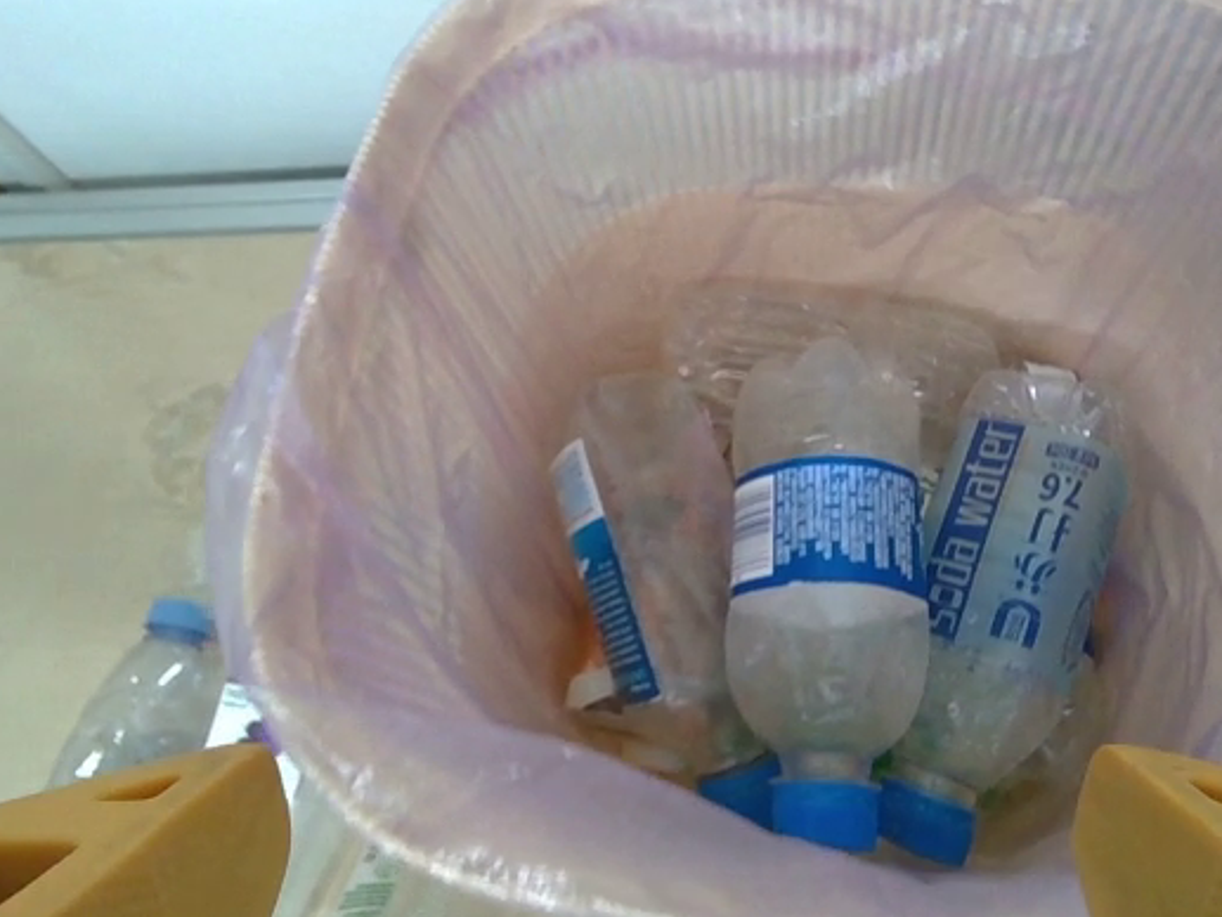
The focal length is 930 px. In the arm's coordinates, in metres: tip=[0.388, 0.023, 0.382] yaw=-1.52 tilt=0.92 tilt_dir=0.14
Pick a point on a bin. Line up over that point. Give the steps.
Bin: at (431, 176)
Where the gripper would land: (730, 835)
Gap right in the image ≈ -0.077 m
Gap up in the image ≈ 0.163 m
Image right, in the arm's axes = (cos(yaw), sin(yaw)) = (cos(-1.52), sin(-1.52)) = (0.051, -0.999)
Image up, in the arm's axes = (-sin(yaw), cos(yaw)) = (0.999, 0.051)
Move = gap right × image right + gap up × image up = -0.077 × (0.051, -0.999) + 0.163 × (0.999, 0.051) = (0.159, 0.085) m
New position = tip + move = (0.388, 0.023) + (0.159, 0.085) = (0.547, 0.108) m
Length of the move = √(0.159² + 0.085²) = 0.180 m
Lined up already (within 0.02 m)? 0.180 ≥ 0.02, so no
